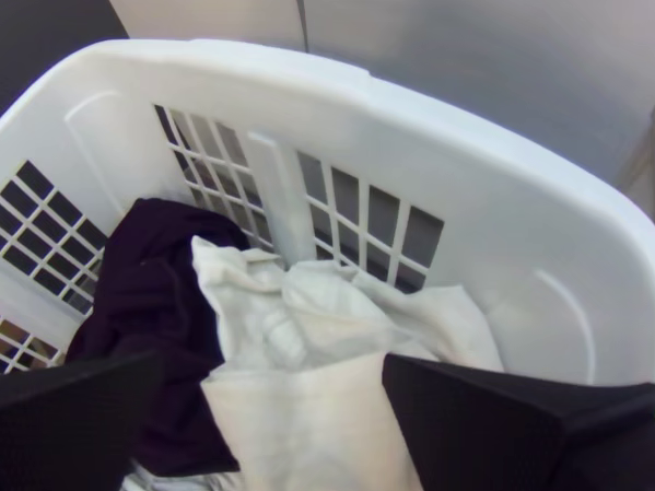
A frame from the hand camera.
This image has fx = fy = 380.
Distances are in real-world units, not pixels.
Question: Based on this photo, what's the distance between the spot at pixel column 109, row 393 and the spot at pixel column 297, row 178? Answer in a sentence.
Answer: I'd say 0.176 m.

Question: How far from the camera would you say the spot at pixel column 12, row 211 is? Tell me briefly.
Answer: Around 0.214 m.

Question: Which object, the spot at pixel column 109, row 393 or the spot at pixel column 217, row 50, has more distance to the camera? Tell me briefly.
Answer: Farther: the spot at pixel column 217, row 50

